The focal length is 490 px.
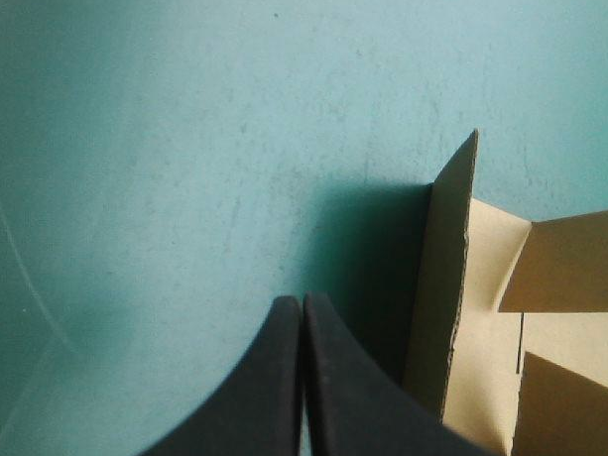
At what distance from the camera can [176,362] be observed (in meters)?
0.269

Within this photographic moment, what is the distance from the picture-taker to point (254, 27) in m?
0.313

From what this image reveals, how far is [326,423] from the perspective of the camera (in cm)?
7.0

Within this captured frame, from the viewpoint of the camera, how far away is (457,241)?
27.9 cm

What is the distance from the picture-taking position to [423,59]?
1.246ft

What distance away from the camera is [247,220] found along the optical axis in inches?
11.68

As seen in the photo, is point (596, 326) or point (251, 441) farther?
point (596, 326)

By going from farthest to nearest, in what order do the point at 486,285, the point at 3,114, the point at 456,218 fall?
the point at 486,285, the point at 456,218, the point at 3,114

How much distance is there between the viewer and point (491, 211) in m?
0.392

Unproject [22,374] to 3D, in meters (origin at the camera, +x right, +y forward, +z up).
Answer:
(-0.133, 0.235, -0.069)

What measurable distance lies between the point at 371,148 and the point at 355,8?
0.105 m

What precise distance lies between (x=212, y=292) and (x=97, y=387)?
7.3 cm

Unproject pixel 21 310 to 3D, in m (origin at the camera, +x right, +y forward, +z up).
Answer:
(-0.135, 0.238, -0.040)

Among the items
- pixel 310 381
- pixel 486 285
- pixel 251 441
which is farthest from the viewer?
pixel 486 285

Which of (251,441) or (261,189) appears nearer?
(251,441)

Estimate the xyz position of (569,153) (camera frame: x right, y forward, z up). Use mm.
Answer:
(242, 451, 69)

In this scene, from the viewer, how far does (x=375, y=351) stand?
1.079 ft

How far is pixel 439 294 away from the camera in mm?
293

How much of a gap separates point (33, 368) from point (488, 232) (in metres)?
0.318

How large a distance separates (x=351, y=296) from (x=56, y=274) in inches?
6.90

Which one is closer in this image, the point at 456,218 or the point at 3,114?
the point at 3,114

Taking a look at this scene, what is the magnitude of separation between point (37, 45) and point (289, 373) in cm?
24.7

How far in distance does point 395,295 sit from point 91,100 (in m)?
0.226
